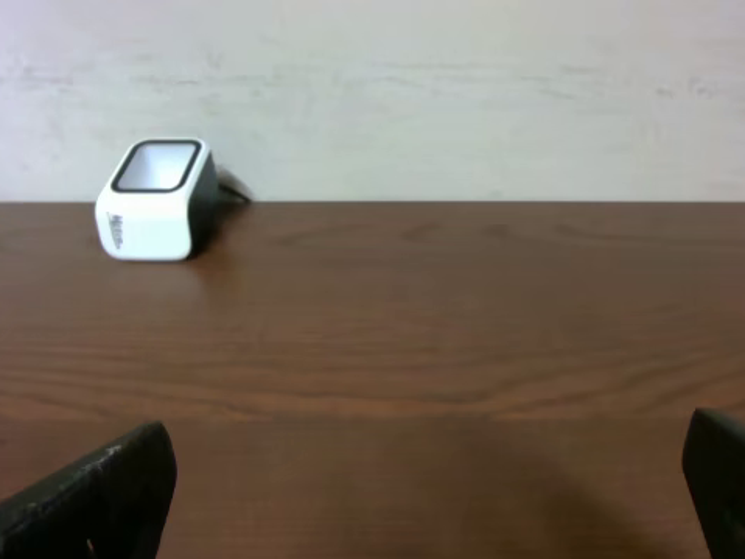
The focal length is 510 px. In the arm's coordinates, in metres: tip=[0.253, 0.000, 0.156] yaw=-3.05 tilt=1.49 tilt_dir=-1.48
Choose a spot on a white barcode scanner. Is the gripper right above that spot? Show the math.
White barcode scanner: at (157, 201)
Where the gripper would land: below the image
Gap right in the image ≈ -0.240 m
Gap up in the image ≈ 0.369 m
Image right, in the arm's axes = (cos(yaw), sin(yaw)) = (cos(-3.05), sin(-3.05)) = (-0.996, -0.091)
Image up, in the arm's axes = (-sin(yaw), cos(yaw)) = (0.091, -0.996)
Move = gap right × image right + gap up × image up = -0.240 × (-0.996, -0.091) + 0.369 × (0.091, -0.996) = (0.273, -0.346) m
Goal = tip + move = (0.253, 0.000) + (0.273, -0.346) = (0.526, -0.346) m
Distance to move = √(0.273² + (-0.346)²) = 0.441 m
Lined up (within 0.02 m)? 0.441 ≥ 0.02, so no
